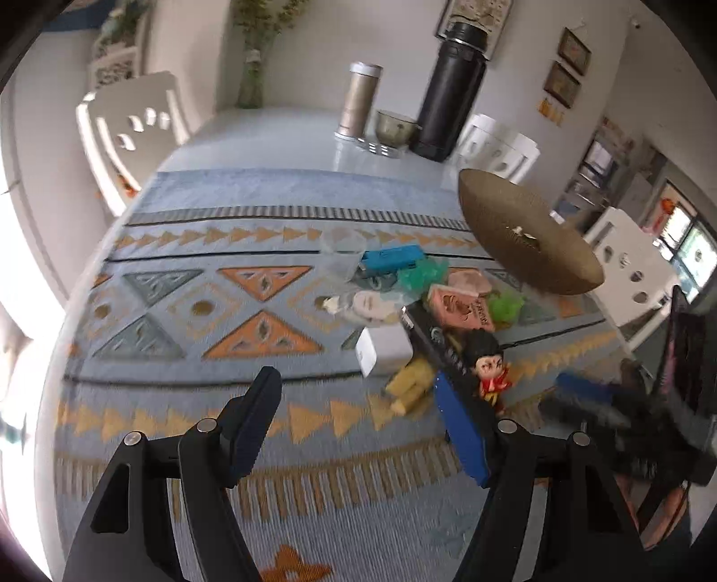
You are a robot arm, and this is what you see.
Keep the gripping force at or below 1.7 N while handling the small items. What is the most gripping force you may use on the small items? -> 1.7 N
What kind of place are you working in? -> a home dining area
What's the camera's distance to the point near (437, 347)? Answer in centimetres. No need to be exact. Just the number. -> 18
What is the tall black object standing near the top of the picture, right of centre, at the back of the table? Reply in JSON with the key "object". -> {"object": "bottle"}
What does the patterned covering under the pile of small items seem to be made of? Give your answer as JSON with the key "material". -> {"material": "fabric"}
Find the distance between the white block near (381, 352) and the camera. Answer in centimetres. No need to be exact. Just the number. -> 17
